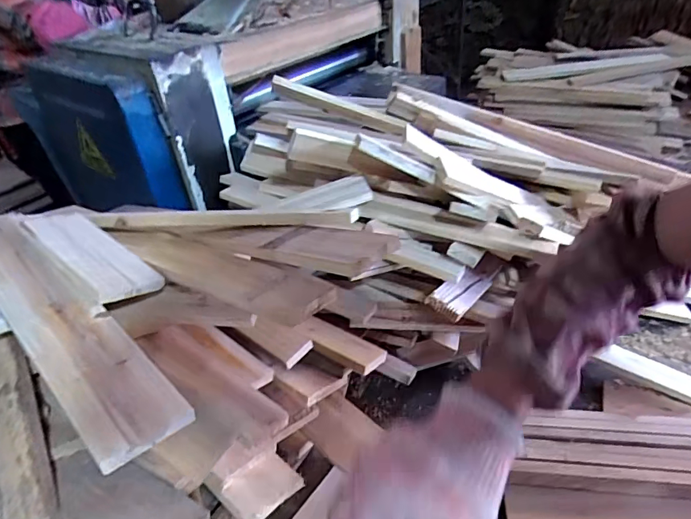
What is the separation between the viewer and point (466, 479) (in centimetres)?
29.2

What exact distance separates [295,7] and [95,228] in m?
0.647

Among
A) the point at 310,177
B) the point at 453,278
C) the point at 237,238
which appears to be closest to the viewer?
the point at 237,238

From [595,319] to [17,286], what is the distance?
1.738ft

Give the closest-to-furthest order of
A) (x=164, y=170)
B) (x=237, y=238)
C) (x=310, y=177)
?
1. (x=237, y=238)
2. (x=310, y=177)
3. (x=164, y=170)

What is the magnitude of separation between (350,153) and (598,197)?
1.218ft

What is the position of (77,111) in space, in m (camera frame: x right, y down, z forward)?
(-0.477, -0.264, 0.813)

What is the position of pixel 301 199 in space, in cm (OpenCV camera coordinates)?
(-6.4, -8.9, 66.3)

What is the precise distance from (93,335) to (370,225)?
0.369 m

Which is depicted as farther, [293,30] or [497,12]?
[497,12]

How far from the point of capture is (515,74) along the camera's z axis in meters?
1.364

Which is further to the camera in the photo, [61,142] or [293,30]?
[61,142]

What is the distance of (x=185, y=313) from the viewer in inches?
19.55

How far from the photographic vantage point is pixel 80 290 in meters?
0.447

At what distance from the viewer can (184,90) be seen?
2.530ft

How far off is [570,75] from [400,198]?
973mm

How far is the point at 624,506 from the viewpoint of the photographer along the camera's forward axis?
1.715ft

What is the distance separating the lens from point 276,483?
0.457 meters

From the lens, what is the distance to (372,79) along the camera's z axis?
1.104 meters

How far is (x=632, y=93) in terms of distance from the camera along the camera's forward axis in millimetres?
1206

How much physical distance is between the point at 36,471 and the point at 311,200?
0.431 meters

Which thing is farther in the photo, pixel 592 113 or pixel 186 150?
pixel 592 113

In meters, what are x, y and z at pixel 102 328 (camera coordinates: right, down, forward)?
(-0.222, 0.063, 0.418)
